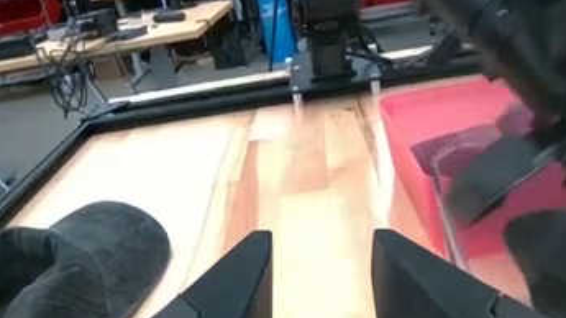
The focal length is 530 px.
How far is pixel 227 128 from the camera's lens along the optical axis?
2.357 ft

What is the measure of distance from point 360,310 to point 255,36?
3764mm

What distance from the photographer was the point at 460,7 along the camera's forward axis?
27.5cm

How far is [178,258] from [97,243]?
0.070 m

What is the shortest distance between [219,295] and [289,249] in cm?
36.2

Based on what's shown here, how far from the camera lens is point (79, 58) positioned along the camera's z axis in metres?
2.095

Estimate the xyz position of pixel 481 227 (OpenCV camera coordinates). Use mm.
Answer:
(134, 46, 361)

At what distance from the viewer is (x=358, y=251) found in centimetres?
41.1

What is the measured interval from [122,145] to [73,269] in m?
0.396

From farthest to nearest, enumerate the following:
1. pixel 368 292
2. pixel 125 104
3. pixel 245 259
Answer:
1. pixel 125 104
2. pixel 368 292
3. pixel 245 259

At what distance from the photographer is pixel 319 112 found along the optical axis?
714mm

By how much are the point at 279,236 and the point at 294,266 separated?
0.046 m

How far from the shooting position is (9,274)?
0.397m

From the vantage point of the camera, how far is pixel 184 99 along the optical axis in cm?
84.3

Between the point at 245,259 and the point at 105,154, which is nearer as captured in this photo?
the point at 245,259

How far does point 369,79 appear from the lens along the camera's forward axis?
744mm

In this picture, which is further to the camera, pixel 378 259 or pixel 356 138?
pixel 356 138

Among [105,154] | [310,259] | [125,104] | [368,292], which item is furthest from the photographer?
[125,104]

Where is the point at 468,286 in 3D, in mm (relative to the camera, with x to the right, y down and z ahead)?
(27, 19, 78)

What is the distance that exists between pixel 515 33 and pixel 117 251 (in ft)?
1.038

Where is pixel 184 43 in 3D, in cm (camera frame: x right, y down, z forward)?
(-39.7, -46.4, 213.5)

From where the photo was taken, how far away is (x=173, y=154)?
2.198ft
